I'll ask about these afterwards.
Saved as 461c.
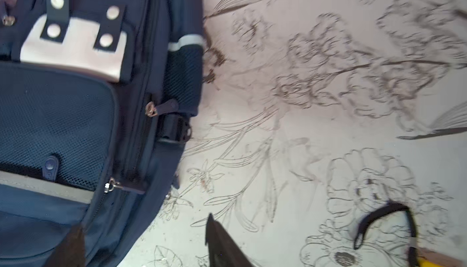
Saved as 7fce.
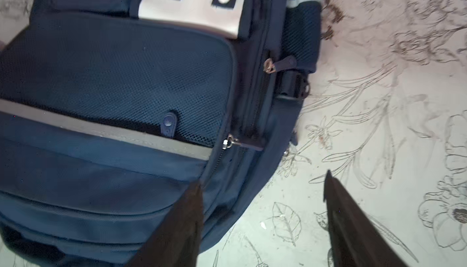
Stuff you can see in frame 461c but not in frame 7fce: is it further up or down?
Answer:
up
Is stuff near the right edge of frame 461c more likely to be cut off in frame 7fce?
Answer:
yes
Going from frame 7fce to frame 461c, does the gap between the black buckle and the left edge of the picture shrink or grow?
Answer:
shrink
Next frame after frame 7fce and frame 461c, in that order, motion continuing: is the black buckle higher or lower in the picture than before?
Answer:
lower
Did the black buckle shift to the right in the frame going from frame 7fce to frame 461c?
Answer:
no
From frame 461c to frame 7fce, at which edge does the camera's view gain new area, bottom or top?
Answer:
bottom
